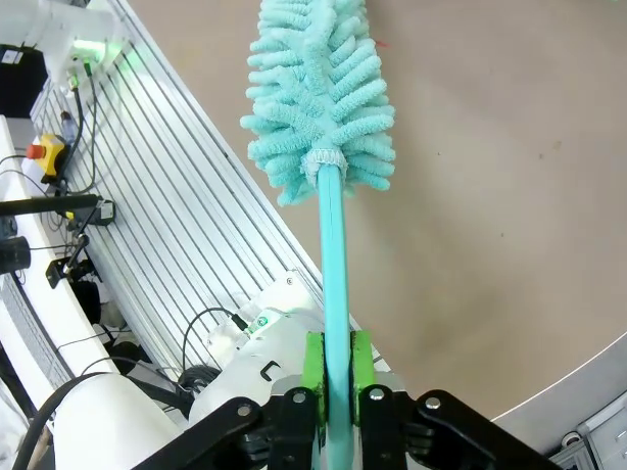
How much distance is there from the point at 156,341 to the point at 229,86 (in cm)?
57.1

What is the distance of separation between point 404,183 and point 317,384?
0.987ft

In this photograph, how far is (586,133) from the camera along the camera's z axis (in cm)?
28.6

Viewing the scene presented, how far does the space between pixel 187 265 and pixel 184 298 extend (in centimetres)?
7.0

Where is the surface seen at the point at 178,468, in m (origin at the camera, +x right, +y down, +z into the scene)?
(-0.032, 0.055, 0.072)

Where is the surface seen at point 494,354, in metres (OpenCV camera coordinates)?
(0.198, 0.128, 0.359)

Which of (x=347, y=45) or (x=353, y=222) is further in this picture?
(x=353, y=222)

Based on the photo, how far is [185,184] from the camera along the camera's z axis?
65.9 cm

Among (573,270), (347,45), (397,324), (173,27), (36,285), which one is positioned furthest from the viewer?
(36,285)

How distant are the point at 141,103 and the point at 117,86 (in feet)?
0.289

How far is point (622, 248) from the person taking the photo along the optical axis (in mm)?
283

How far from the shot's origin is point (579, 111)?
285mm

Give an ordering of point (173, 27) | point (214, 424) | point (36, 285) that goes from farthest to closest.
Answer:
point (36, 285)
point (173, 27)
point (214, 424)

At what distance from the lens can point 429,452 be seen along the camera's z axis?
9.4 centimetres

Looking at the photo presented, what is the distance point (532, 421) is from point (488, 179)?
159.0 cm

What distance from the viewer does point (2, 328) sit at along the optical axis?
0.879m

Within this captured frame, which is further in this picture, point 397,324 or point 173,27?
point 173,27

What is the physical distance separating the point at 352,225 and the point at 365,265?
0.152ft

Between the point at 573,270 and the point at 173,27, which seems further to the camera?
the point at 173,27

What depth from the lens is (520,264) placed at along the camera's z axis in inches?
13.24

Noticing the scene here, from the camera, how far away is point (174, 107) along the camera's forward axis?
0.642 m

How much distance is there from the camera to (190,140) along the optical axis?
0.636 m

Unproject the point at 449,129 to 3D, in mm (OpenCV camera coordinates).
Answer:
(137, -106, 347)
